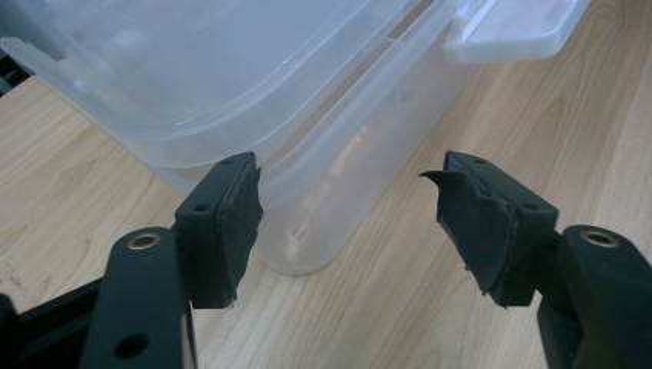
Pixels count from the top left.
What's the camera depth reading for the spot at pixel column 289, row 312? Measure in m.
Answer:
0.187 m
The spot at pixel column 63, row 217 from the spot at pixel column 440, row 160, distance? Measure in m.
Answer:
0.276 m
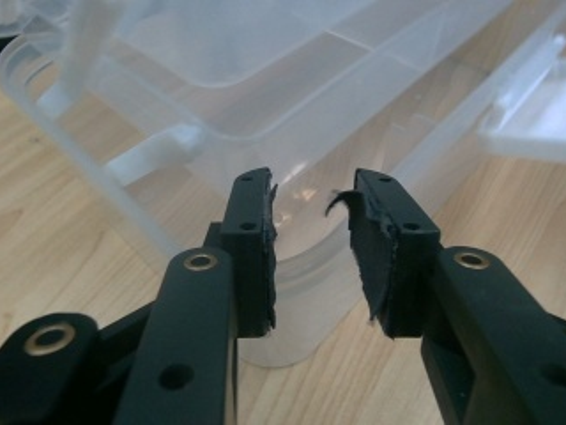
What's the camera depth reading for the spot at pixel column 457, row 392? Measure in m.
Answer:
0.068 m
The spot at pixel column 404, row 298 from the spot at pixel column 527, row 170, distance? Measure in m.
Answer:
0.231 m
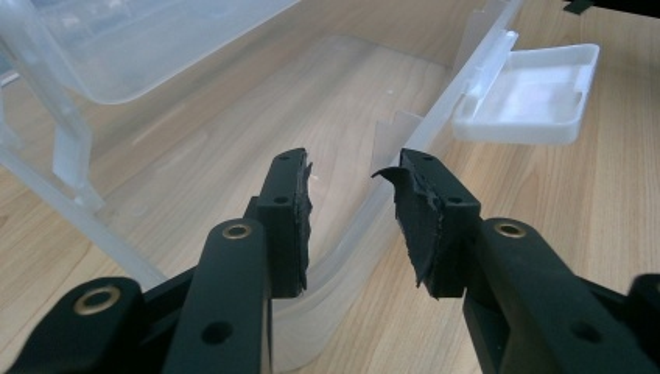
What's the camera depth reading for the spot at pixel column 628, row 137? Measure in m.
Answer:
0.273 m
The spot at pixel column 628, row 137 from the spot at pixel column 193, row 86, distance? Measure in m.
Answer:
0.374 m
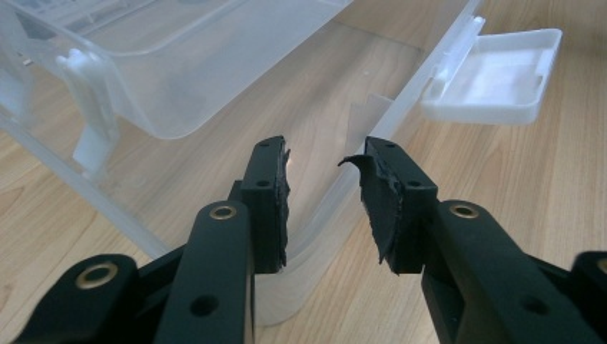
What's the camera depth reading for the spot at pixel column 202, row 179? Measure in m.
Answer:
0.233 m
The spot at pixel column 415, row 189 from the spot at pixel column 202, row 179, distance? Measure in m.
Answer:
0.186 m
